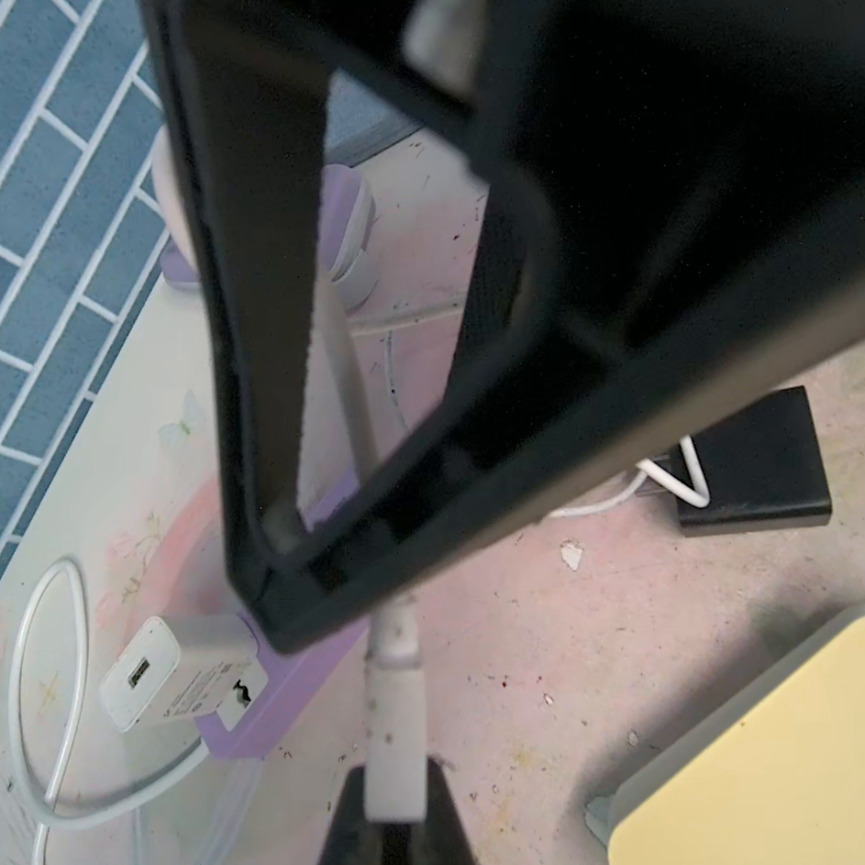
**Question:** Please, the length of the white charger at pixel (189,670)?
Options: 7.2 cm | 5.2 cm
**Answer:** 7.2 cm

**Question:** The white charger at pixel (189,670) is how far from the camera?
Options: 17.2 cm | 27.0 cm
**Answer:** 27.0 cm

